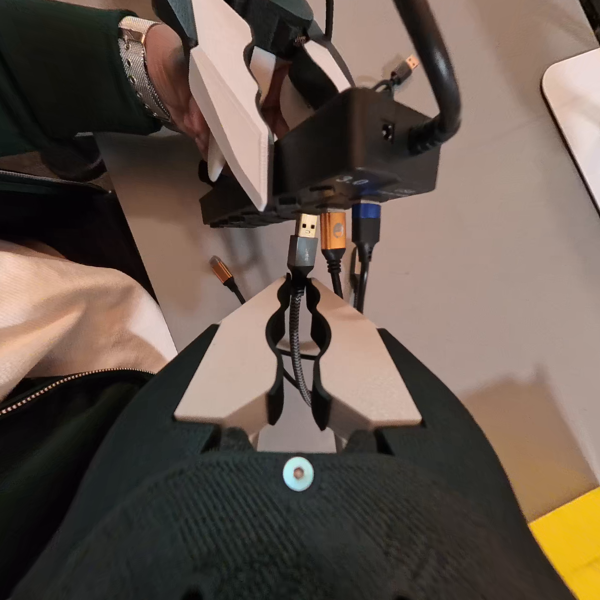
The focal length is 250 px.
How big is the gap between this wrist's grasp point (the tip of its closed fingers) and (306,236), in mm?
31

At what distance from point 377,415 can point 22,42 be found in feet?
0.987

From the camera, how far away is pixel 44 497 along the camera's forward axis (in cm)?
15.5

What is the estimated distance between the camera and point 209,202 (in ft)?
0.568

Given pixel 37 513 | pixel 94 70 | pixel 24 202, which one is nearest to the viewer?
pixel 37 513

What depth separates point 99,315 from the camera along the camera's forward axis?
241 millimetres

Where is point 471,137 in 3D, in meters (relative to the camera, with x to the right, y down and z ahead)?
(0.190, -0.181, 0.280)

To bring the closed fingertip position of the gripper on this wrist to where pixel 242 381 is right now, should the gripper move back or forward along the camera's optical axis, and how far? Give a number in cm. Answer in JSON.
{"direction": "back", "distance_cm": 8.0}

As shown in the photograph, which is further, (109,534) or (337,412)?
(337,412)

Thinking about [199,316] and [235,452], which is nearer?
[235,452]

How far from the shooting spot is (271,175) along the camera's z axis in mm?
96

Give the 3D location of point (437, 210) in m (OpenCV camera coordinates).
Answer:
(0.148, -0.096, 0.270)

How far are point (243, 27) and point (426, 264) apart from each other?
0.770 ft

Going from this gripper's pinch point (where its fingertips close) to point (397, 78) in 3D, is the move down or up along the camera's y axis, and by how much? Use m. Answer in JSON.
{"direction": "up", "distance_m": 0.223}

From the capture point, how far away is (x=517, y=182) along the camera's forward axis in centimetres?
28.0

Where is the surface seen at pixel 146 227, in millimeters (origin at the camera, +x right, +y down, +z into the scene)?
(-148, -70, 242)

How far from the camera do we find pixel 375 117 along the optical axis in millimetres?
68

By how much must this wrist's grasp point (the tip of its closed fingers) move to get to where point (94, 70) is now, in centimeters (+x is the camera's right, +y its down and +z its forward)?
(-14.5, -14.8, 2.5)

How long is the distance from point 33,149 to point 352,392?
32.1 cm

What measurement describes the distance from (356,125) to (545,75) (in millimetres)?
407

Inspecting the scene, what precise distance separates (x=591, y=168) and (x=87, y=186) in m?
0.602

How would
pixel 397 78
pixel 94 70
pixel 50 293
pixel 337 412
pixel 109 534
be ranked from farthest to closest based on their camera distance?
pixel 397 78 > pixel 50 293 > pixel 94 70 > pixel 337 412 > pixel 109 534

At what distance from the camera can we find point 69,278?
0.216 m

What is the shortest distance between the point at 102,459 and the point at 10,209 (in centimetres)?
30.9

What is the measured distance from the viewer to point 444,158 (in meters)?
0.275

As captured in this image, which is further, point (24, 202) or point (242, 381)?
point (24, 202)

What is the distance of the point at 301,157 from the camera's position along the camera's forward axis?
85mm
